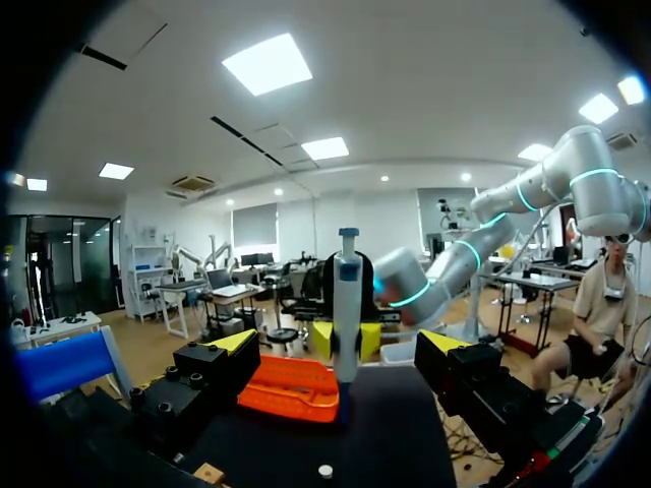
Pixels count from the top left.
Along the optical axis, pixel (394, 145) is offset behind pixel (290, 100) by 1.17 m.
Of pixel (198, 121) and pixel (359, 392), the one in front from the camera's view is pixel (359, 392).
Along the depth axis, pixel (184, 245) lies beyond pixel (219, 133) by 2.28 m.
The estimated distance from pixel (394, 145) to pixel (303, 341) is 3.00 m.
